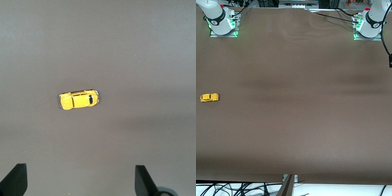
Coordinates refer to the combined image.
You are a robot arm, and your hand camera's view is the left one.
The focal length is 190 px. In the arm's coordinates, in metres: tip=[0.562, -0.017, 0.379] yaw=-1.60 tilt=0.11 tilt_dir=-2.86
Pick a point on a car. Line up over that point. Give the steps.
Car: pixel (78, 100)
Spot straight below the gripper: (85, 95)
Offset right in the image ≈ -0.019 m
Offset up in the image ≈ -0.014 m
Image right, in the arm's axes = (cos(yaw), sin(yaw)) = (cos(-1.60), sin(-1.60)) = (-0.029, -1.000)
Image up, in the arm's axes = (-sin(yaw), cos(yaw)) = (1.000, -0.029)
Move = offset right · image right + offset up · image up = -0.019 · (-0.029, -1.000) + (-0.014) · (1.000, -0.029) = (-0.013, 0.019) m
Goal = tip + move = (0.562, -0.017) + (-0.013, 0.019) = (0.549, 0.002) m
Distance to move = √((-0.013)² + 0.019²) = 0.023 m
Already lined up (within 0.02 m)? 0.023 ≥ 0.02, so no
